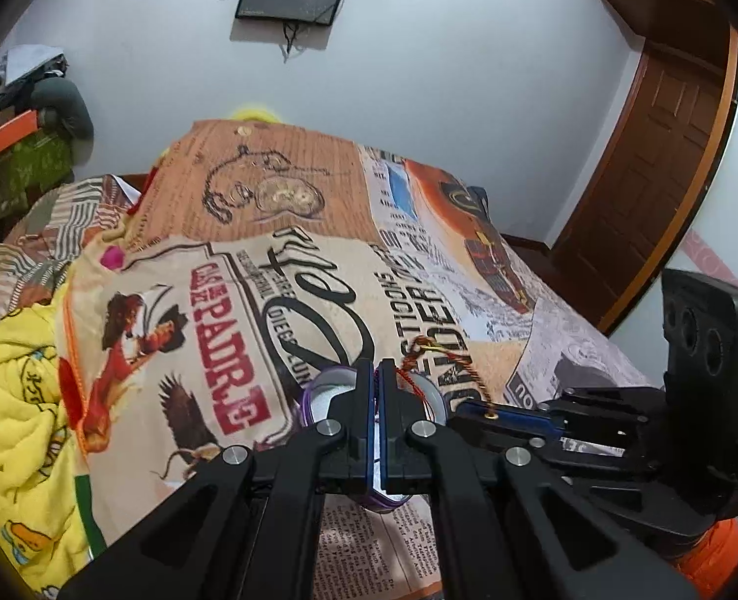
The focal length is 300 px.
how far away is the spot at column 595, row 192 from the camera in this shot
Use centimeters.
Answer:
Depth: 155.2 cm.
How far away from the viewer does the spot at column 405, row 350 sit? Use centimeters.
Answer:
The spot at column 405, row 350 sits about 26.1 cm away.
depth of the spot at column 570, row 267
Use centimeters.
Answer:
Maybe 180.6 cm.
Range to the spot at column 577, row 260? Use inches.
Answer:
It's roughly 68.5 in from the lens.
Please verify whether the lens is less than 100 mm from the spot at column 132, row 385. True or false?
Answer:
False
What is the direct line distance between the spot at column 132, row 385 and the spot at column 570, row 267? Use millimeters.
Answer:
About 2319 mm.
